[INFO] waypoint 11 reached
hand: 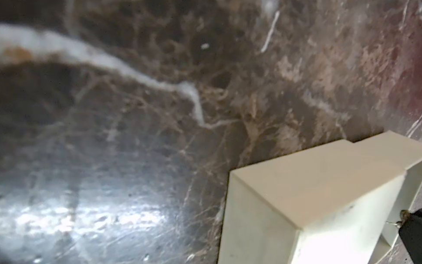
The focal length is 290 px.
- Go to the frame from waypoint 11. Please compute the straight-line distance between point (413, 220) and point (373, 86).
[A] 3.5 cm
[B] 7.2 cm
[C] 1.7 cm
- [B]
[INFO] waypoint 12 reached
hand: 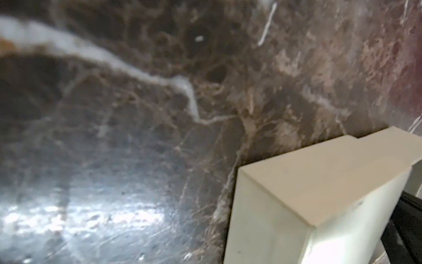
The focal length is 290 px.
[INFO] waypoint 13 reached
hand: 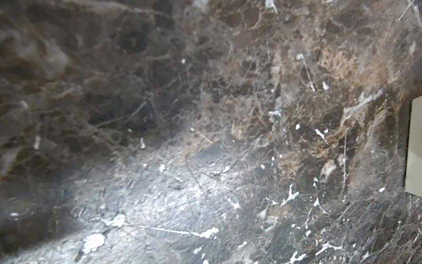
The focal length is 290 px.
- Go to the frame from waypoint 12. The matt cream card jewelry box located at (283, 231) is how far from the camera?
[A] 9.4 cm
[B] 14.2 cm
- [A]
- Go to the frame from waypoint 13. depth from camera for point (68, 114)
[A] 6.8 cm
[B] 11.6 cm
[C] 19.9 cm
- [B]
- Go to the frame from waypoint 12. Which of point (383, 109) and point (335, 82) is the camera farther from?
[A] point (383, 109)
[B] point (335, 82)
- [A]
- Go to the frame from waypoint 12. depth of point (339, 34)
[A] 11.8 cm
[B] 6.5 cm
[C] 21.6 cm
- [A]
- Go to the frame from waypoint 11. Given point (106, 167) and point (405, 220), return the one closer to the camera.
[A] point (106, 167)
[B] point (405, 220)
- [A]
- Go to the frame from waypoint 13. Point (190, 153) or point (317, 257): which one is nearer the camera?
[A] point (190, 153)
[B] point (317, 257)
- [A]
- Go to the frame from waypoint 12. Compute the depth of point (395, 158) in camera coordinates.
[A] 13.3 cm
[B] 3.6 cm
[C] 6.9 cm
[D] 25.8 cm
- [A]
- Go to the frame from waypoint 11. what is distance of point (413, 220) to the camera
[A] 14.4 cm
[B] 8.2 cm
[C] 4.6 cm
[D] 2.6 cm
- [A]
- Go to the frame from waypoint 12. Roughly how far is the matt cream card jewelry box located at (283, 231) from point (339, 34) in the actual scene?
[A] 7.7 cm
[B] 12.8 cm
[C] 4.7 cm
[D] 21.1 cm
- [A]
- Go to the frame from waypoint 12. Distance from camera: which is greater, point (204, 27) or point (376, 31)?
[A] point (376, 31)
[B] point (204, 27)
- [A]
